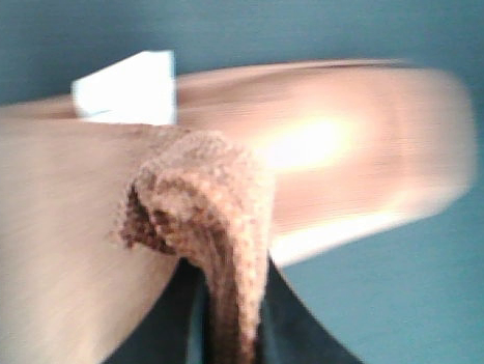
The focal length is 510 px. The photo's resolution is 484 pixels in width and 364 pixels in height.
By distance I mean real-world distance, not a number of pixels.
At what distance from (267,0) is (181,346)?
206 mm

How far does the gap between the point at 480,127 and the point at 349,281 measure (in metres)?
0.127

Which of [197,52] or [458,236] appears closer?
[197,52]

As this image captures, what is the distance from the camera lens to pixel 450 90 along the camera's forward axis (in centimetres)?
30.1

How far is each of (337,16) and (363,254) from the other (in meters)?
0.126

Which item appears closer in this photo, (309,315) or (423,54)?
(309,315)

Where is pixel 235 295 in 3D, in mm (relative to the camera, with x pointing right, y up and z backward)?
(-1, -20, -92)

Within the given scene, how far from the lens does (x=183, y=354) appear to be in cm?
7.6

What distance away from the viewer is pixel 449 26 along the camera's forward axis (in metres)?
0.300

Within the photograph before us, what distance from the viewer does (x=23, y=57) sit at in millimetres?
202

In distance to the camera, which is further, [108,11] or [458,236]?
[458,236]

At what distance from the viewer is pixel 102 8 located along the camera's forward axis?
0.703 feet

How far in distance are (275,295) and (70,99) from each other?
14.9 centimetres

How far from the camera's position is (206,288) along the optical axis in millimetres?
98

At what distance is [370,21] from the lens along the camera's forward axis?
0.903 ft

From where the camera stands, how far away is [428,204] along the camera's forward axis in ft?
0.968

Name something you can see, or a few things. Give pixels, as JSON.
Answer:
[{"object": "white tag", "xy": [129, 87]}]

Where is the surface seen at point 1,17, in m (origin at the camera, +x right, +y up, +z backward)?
(-0.096, 0.066, -0.198)
